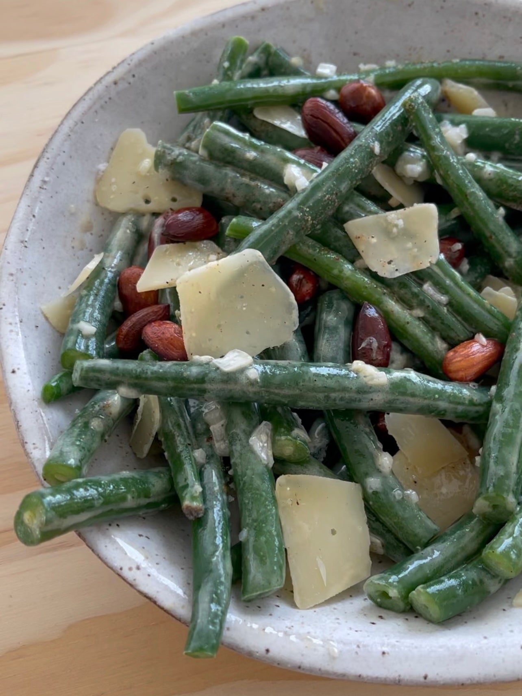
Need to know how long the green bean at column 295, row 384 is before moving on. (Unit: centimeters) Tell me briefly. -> close to 11.1 cm
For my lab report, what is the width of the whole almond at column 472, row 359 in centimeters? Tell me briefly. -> Somewhere near 1.1 cm.
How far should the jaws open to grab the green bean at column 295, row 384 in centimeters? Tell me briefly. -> The green bean at column 295, row 384: about 1.1 cm.
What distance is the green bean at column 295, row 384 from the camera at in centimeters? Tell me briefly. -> Depth: 26.9 cm.
